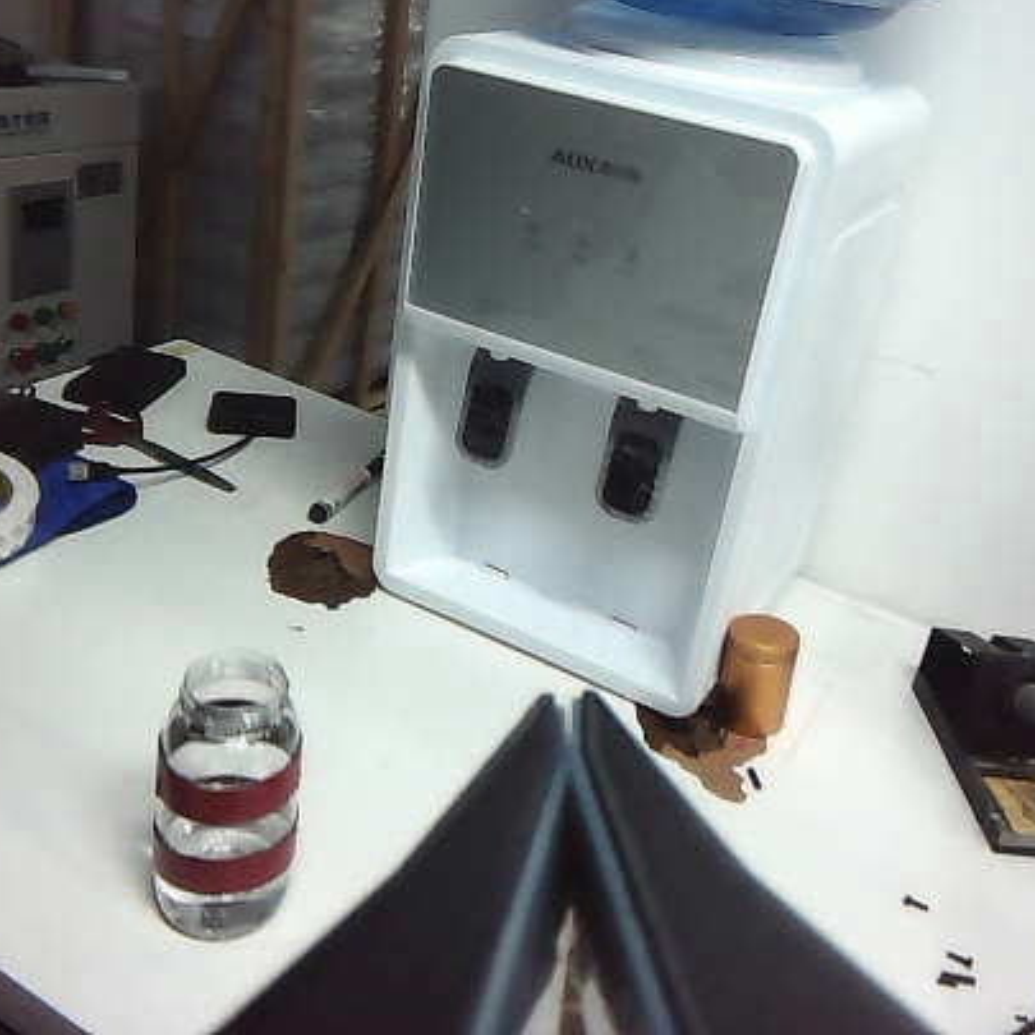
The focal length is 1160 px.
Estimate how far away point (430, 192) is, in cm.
69.5
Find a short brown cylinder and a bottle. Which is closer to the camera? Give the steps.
Short brown cylinder: at (762, 645), depth ≈ 72.8 cm
Bottle: at (228, 747), depth ≈ 50.6 cm
Compare the depths: 50.6 < 72.8
Answer: bottle
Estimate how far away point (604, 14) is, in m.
0.699
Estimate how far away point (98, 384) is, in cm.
104.1
